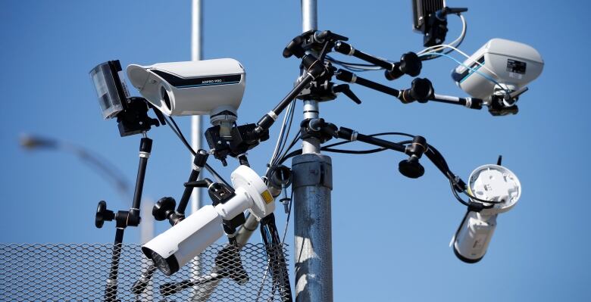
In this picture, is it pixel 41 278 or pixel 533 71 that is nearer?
pixel 41 278

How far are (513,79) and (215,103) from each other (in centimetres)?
213

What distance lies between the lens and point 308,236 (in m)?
5.73

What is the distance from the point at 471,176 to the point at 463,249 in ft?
1.60

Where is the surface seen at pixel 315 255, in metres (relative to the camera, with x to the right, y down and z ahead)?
(0.12, 0.62, 5.69)

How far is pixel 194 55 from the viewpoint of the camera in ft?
31.4

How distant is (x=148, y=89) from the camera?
6051 mm

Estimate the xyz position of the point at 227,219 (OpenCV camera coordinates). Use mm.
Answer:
(-391, 398, 5492)

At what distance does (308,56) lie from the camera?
5941 millimetres

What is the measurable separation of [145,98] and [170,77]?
1.09ft

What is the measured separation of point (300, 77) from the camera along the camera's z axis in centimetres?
618

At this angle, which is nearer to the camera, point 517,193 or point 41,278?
point 41,278

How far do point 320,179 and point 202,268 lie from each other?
2.93 ft

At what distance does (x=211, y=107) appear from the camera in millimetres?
5973

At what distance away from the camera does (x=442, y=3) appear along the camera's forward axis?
21.7 ft

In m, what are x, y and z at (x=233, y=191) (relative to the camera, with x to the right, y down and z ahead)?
(-0.36, 0.24, 5.56)

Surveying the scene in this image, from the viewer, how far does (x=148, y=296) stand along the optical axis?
213 inches

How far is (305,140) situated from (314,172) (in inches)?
13.2

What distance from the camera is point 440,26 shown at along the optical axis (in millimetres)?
6582

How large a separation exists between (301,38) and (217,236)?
1492 mm

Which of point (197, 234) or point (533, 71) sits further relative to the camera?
point (533, 71)
